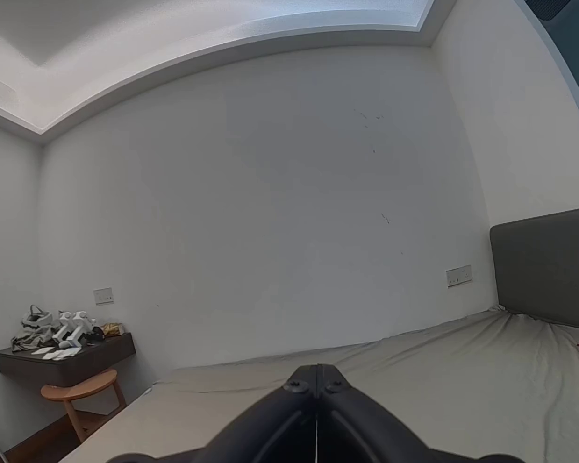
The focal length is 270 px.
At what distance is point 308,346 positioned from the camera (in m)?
1.338

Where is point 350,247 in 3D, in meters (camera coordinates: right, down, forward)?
(0.324, 0.083, 1.378)

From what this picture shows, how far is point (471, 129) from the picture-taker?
1333 millimetres

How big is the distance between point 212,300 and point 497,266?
1661mm

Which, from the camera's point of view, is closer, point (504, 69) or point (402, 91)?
point (504, 69)

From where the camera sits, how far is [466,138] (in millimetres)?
1390

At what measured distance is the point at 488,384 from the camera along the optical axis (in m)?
0.587

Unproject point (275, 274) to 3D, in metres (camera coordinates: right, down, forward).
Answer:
(-0.078, 0.229, 1.392)

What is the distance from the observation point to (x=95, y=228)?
151.4 centimetres

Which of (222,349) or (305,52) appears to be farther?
(305,52)

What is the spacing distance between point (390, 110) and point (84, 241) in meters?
2.187

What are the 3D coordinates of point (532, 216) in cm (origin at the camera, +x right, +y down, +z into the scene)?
(120.7, -10.3, 94.8)

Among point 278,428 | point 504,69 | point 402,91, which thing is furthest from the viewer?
point 402,91

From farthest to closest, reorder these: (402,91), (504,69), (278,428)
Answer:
1. (402,91)
2. (504,69)
3. (278,428)

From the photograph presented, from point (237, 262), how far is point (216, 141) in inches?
28.51

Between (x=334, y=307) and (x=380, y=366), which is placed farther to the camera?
(x=334, y=307)

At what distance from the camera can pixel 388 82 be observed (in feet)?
4.810

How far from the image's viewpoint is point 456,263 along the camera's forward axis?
131.8cm

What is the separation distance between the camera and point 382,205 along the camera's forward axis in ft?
4.555

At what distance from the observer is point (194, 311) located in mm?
1405

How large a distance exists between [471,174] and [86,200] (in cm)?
257.6

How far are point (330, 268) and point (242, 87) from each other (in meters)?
1.236

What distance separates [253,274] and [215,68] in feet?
4.559
